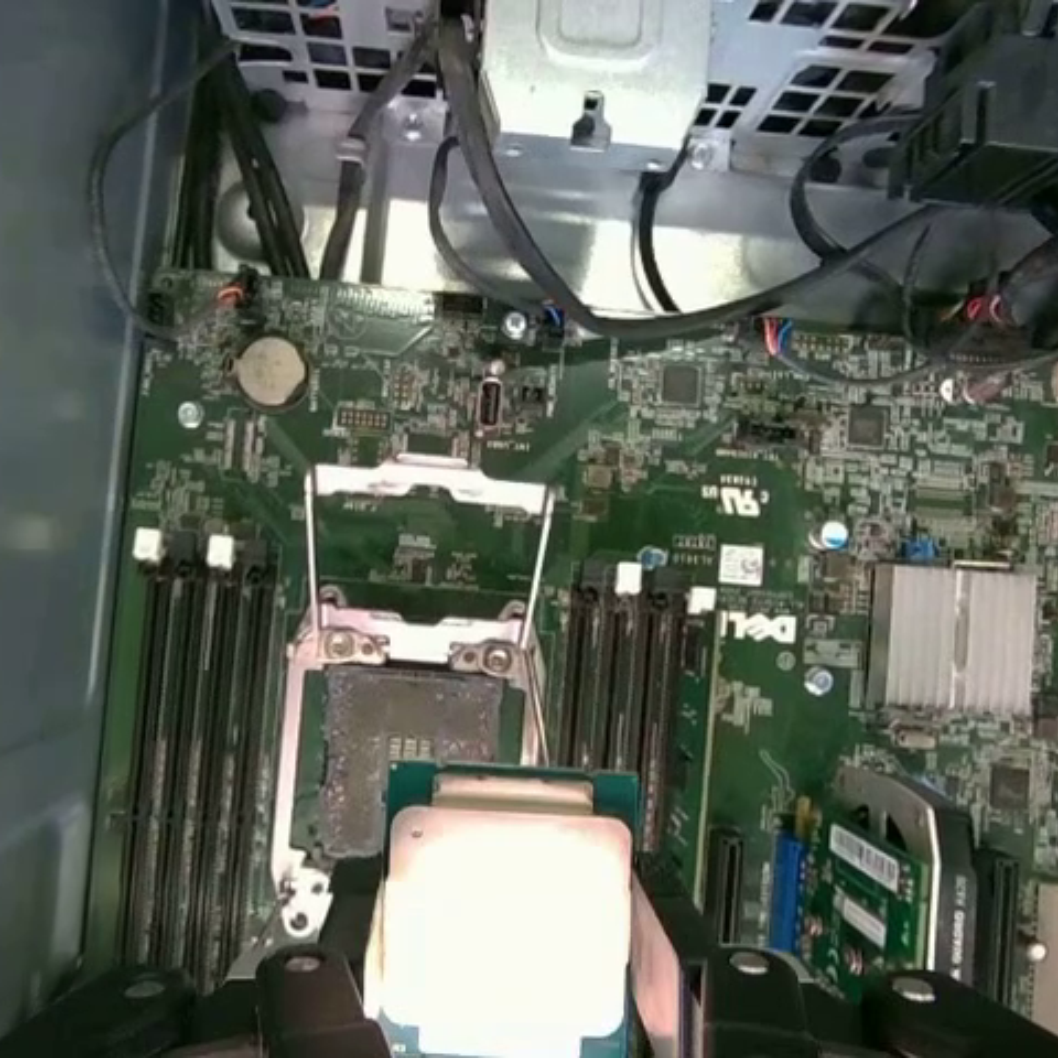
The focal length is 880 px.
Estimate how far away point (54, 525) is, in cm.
22.0
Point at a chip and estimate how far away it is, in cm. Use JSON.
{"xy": [505, 913], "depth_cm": 14.9}
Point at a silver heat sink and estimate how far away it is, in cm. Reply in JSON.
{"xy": [951, 642], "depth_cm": 25.3}
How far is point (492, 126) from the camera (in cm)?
18.8
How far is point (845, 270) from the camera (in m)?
0.251
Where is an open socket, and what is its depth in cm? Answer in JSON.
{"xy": [411, 739], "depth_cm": 25.5}
